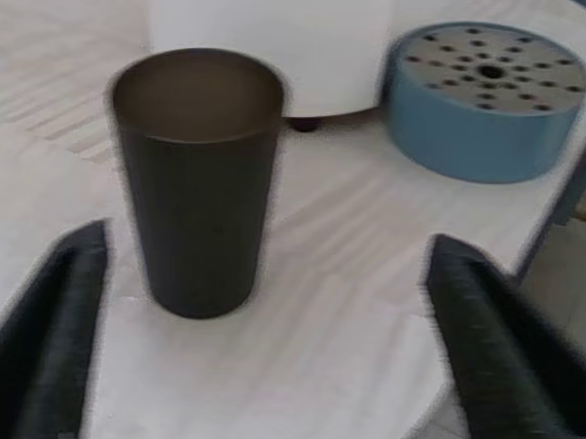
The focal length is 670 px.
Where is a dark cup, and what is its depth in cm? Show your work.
Pixel: (197, 100)
Opposite edges: (187, 50), (239, 306)
Span in the image = √((239 − 187)² + (306 − 50)²) = 261 px
Real span ≈ 13.6 cm
Distance from the camera = focal length × real span / span in the image = 670 × 13.6 / 261 = 34.9 cm
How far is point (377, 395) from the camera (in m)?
0.336
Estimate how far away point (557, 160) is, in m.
0.458
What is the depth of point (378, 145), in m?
0.479
